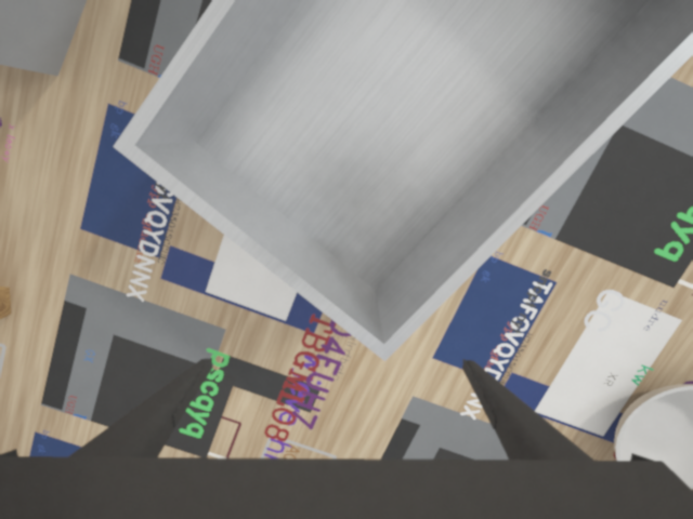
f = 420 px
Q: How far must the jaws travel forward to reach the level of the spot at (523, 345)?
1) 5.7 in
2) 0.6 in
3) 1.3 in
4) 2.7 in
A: 1)
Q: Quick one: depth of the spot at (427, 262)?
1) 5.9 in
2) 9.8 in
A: 2)
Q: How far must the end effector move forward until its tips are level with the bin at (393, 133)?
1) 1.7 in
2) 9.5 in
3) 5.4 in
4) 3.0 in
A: 3)
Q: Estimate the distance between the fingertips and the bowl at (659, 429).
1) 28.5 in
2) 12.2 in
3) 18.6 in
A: 2)
